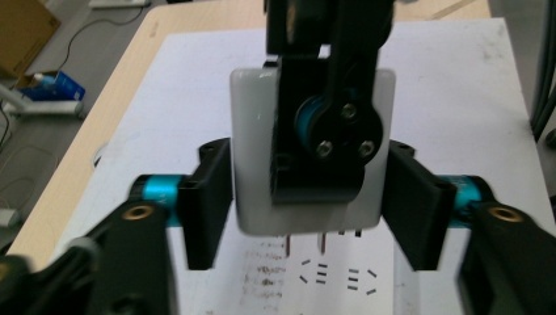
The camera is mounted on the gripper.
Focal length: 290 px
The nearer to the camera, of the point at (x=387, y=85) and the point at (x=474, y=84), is the point at (x=387, y=85).
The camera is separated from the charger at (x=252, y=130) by 86 millimetres.
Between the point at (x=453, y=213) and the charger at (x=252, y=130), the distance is 60 millimetres.
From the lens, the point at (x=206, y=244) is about 76 millimetres away.
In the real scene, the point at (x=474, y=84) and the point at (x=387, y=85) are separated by 312 millimetres, point to point.
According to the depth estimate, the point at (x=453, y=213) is 76 millimetres from the camera.
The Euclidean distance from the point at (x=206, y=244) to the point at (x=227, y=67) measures 386 millimetres.
